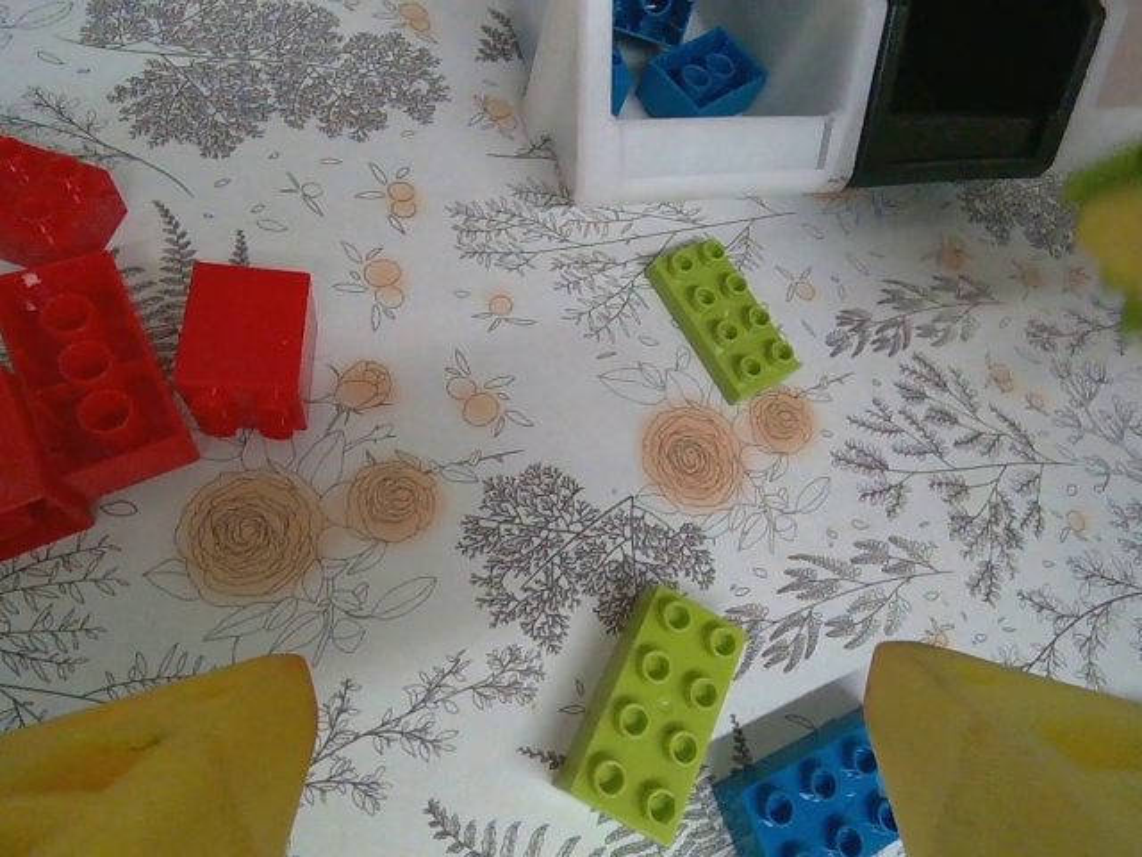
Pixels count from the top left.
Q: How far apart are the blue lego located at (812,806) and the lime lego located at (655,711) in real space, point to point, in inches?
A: 2.1 in
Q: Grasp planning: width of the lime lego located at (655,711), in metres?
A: 0.035 m
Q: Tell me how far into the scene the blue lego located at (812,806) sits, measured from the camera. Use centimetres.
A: 19.8 cm
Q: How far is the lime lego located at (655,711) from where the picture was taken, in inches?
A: 7.7 in
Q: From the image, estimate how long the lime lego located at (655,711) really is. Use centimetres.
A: 6.3 cm
